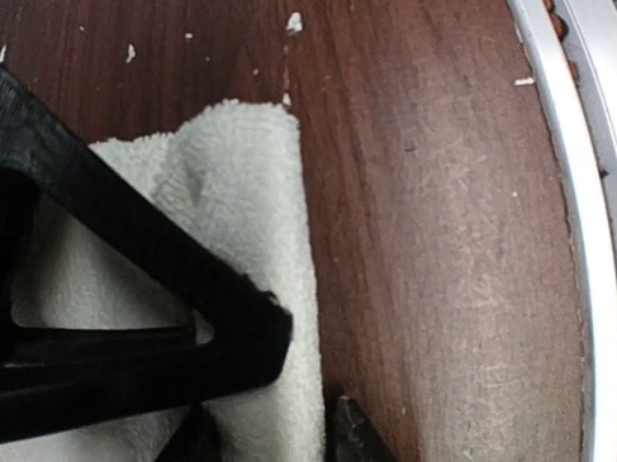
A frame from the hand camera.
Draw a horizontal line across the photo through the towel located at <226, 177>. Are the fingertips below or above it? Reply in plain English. The fingertips appear below the towel located at <226, 177> in the photo.
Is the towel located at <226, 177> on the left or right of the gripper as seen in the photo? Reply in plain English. Going by the photo, left.
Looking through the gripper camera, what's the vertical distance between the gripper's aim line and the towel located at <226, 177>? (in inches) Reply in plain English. 2.1 in up in the wrist view.
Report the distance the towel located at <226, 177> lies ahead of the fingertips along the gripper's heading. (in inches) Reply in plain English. Roughly 0.8 in ahead of the tips.
